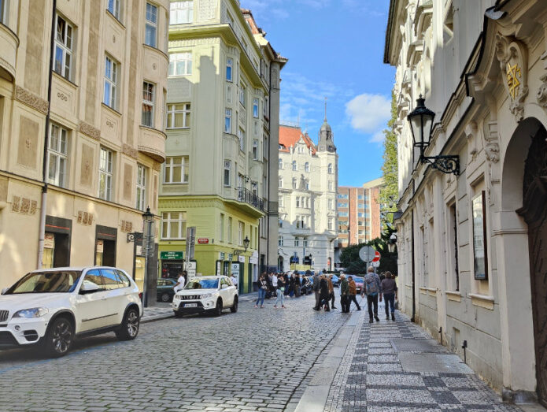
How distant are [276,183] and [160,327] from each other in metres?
46.0

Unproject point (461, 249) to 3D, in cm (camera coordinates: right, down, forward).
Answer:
(343, 79, 1073)

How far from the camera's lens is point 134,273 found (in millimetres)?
26449

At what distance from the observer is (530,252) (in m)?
7.40

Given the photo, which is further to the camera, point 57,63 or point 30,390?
point 57,63

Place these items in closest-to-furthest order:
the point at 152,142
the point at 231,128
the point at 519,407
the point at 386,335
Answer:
the point at 519,407
the point at 386,335
the point at 152,142
the point at 231,128

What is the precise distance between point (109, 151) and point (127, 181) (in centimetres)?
179

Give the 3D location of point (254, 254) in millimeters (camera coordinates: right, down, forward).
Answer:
(-1622, 4178, 50747)

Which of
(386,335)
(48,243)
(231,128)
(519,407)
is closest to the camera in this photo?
(519,407)

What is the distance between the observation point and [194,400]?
748 centimetres

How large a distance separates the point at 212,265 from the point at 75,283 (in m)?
29.6

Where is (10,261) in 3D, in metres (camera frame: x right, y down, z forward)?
(-7.66, 1.60, 17.26)

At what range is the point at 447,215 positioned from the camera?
13152mm

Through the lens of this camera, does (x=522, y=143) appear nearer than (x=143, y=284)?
Yes

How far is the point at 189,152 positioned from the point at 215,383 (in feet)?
117

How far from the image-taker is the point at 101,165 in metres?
23.5

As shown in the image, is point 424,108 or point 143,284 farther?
point 143,284

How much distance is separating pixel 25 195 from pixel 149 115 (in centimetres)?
1089

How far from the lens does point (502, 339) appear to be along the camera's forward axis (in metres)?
7.58

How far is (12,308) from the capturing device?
1093 centimetres

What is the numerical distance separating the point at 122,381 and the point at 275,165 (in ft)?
179

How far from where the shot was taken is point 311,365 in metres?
10.7

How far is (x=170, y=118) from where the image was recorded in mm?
44375
